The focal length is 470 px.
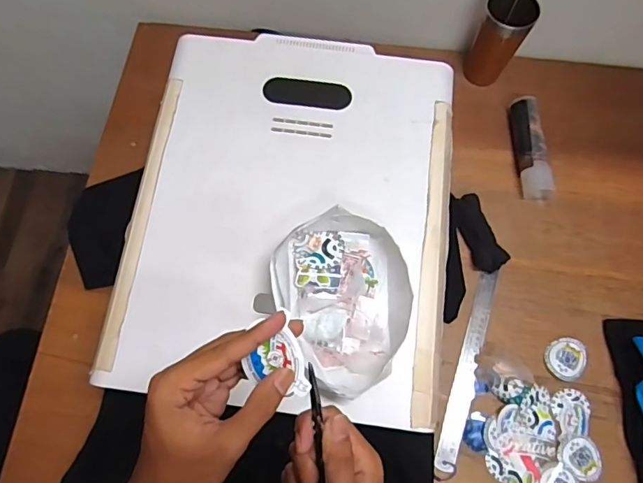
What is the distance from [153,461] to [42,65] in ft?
6.104

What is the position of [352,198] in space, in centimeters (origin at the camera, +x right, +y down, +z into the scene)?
(4.0, -5.5, 59.9)

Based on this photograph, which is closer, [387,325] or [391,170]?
[387,325]

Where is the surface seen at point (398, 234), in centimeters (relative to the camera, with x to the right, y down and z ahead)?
(9.6, -0.8, 58.7)

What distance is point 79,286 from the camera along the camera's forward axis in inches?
28.11

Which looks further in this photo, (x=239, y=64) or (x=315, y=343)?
(x=239, y=64)

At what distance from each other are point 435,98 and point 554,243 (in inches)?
12.41

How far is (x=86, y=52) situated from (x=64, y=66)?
9.6cm

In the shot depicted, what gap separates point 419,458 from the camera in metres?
0.594

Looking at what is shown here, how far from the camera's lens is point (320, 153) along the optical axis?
62.4 centimetres

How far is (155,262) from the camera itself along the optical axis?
1.869 ft

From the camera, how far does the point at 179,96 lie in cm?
65.2

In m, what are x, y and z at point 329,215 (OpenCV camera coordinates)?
(0.009, -0.030, 0.545)

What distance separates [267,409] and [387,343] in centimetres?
25.7

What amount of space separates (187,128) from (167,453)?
1.501 feet

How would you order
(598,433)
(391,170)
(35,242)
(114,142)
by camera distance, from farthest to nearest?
(35,242), (114,142), (598,433), (391,170)

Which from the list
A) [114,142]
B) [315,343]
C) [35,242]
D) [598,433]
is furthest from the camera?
[35,242]

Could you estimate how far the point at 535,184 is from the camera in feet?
2.617

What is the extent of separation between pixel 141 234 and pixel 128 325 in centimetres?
11.6

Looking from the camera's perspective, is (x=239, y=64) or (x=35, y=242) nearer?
(x=239, y=64)

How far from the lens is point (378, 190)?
605 mm

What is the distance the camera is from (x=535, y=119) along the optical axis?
0.817 meters

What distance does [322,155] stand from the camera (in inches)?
24.48
